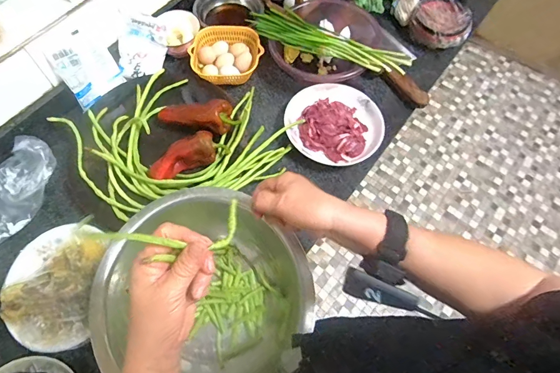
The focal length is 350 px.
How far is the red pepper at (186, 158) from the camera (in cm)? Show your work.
Edges: (149, 168), (216, 145)
Physical size ≈ 12.5 cm
Size in pixels = √((216 - 149)² + (168 - 145)²) = 71 px
Distance from the camera = focal length × physical size / size in pixels = 350 × 12.5 / 71 = 61.6 cm
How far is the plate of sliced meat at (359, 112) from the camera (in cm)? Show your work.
Edges: (283, 123), (385, 123)
Physical size ≈ 20.1 cm
Size in pixels = 385 - 283 = 102 px
Distance from the camera = focal length × physical size / size in pixels = 350 × 20.1 / 102 = 69.0 cm
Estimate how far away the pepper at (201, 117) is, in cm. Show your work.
Edges: (157, 116), (230, 116)
Physical size ≈ 13.8 cm
Size in pixels = 230 - 157 = 73 px
Distance from the camera = focal length × physical size / size in pixels = 350 × 13.8 / 73 = 66.2 cm
